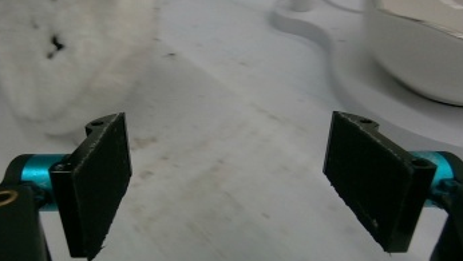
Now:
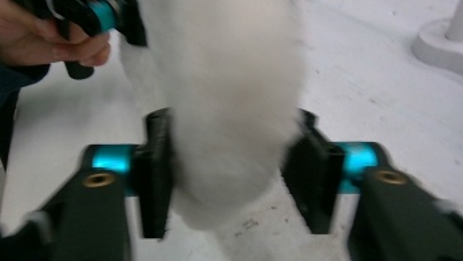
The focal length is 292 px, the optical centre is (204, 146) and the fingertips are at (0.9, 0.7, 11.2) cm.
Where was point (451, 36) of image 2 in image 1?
[295, 8]
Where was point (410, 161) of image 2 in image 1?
[269, 104]
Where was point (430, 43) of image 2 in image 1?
[282, 15]
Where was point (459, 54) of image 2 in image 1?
[301, 21]
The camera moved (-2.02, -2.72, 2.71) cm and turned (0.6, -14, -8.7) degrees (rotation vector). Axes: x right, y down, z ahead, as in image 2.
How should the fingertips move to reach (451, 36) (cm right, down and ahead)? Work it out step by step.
Same point in image 1: (295, 8)
Lens distortion: small
With the camera's turn undone = (295, 8) rotated by (-0.6, 14, 8.7) degrees = (404, 18)
Parallax in x = 404 - 451 = -47 px
Pixels from centre = 404 - 204 = 200 px
Depth = (focal length · move right - pixels from centre · move ahead) / parallax = (292 · (-2.02) - 200 · 2.71) / (-47) = (-589.84 - 542) / (-47) = -1131.84 / (-47) = 24.1 cm
Right of the camera ≈ 20.6 cm
Down from the camera ≈ -9.1 cm
From the fingertips = (right, down, depth) - fingertips = (20.6, -9.1, 24.1) - (0.9, 0.7, 11.2) = (19.7, -9.8, 12.9) cm
Would the fingertips close on that exact spot? no
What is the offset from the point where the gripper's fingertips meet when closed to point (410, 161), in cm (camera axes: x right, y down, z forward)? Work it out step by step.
Same point in image 1: (269, 104)
Lens distortion: small
With the camera's turn undone = (269, 104) rotated by (-0.6, 14, 8.7) degrees = (356, 120)
Parallax in x = 356 - 410 = -54 px
Pixels from centre = 356 - 204 = 152 px
Depth = (focal length · move right - pixels from centre · move ahead) / parallax = (292 · (-2.02) - 152 · 2.71) / (-54) = (-589.84 - 411.92) / (-54) = -1001.76 / (-54) = 18.6 cm
Right of the camera ≈ 13.3 cm
Down from the camera ≈ 0.9 cm
From the fingertips = (right, down, depth) - fingertips = (13.3, 0.9, 18.6) - (0.9, 0.7, 11.2) = (12.4, 0.2, 7.4) cm
Would the fingertips close on that exact spot? no
